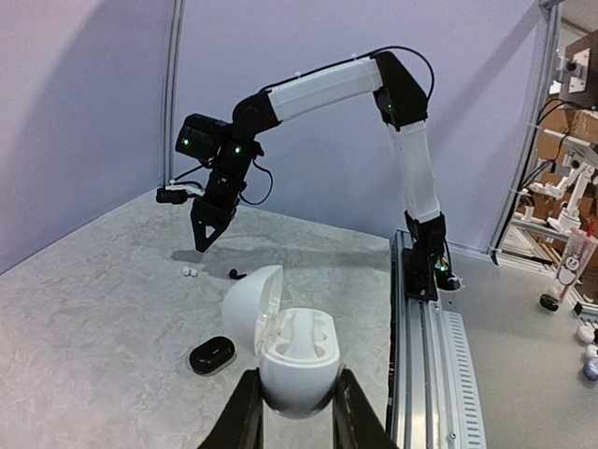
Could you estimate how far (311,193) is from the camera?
878 mm

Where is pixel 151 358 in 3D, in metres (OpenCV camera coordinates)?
(-0.194, 0.186, 0.371)

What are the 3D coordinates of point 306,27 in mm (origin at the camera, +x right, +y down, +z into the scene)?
(25, -497, 721)

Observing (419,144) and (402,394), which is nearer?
(402,394)

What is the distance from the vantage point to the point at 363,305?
1.790ft

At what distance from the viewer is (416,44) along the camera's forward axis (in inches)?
26.20

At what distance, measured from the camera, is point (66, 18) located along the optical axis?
44.7cm

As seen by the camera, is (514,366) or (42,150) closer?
(514,366)

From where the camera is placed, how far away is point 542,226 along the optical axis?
1.049 meters

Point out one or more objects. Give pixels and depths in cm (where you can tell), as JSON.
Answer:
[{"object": "black earbud", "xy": [234, 273]}, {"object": "metal rail", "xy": [439, 354], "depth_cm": 44.3}, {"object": "white charging case", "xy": [297, 360], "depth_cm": 8.0}, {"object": "black oval case", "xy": [211, 354], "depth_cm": 37.3}, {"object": "white earbud", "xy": [187, 271], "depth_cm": 55.3}]

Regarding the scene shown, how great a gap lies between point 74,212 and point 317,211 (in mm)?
641

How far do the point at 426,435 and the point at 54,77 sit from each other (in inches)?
34.59

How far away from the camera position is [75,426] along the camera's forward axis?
24.8cm

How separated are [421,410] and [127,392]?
0.375 m

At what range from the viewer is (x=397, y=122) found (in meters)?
0.469

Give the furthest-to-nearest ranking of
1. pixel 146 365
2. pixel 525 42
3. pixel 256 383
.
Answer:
1. pixel 525 42
2. pixel 146 365
3. pixel 256 383

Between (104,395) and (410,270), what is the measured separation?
59.8cm

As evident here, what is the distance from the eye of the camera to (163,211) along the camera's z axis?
775 millimetres
